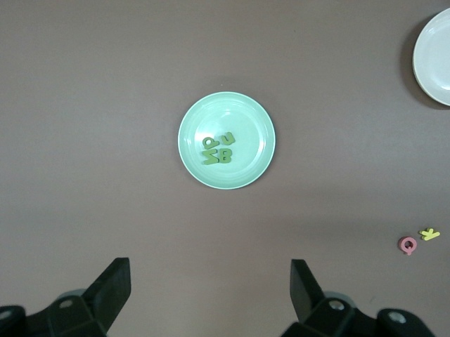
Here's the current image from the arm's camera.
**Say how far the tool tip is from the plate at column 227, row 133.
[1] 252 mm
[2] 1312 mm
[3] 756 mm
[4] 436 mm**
4

